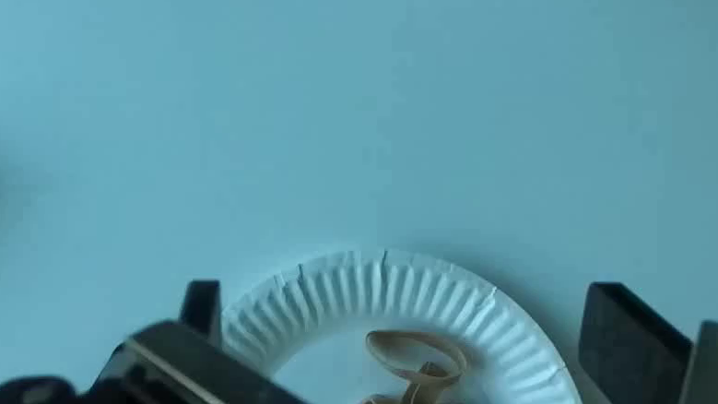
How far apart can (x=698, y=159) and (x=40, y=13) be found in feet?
1.221

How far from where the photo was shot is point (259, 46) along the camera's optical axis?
1.238ft

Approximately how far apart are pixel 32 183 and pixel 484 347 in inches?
10.72

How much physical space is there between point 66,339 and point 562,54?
319 millimetres

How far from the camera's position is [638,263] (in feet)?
1.245

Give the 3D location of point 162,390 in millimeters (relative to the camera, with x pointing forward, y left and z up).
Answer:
(103, 31, -30)

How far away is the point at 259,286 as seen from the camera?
374 mm

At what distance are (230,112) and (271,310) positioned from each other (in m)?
0.114

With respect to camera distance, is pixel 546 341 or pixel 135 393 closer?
pixel 135 393

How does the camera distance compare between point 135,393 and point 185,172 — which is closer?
point 135,393

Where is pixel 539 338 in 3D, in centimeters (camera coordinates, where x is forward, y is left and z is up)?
(37.0, -9.4, -7.2)

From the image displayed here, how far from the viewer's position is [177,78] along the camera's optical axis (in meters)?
0.377

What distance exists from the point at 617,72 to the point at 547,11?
0.161ft

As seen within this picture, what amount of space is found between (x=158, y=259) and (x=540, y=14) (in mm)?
249

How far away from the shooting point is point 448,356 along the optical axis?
0.377 m

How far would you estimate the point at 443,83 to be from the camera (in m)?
0.378

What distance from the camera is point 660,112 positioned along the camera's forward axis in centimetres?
37.9

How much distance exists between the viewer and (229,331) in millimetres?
368

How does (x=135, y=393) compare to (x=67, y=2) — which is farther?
(x=67, y=2)

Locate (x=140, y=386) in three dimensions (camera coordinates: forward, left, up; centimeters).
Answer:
(10.4, 3.5, -2.9)

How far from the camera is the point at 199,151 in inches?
14.81
